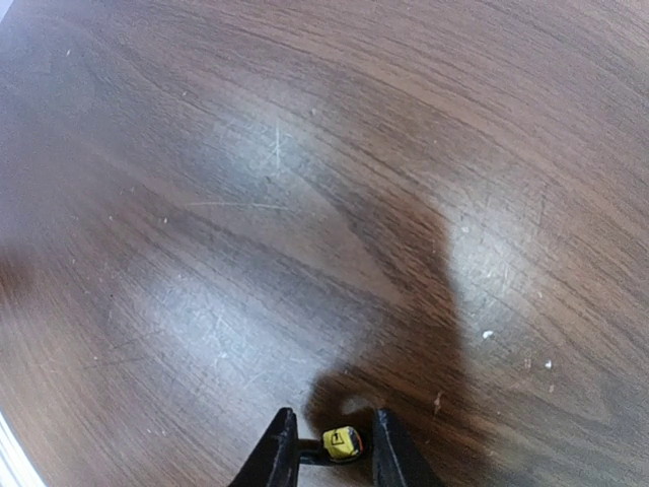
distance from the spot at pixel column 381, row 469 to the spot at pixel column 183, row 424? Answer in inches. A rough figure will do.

Roughly 3 in in a straight line.

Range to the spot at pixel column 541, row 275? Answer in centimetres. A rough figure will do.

8 cm, roughly.

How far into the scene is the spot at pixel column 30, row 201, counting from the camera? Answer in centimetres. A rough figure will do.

16 cm or so.

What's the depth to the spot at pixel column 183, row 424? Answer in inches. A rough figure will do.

It's 4 in away.

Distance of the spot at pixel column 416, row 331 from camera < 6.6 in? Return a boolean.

True

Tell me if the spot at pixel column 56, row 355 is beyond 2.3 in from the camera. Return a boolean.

True

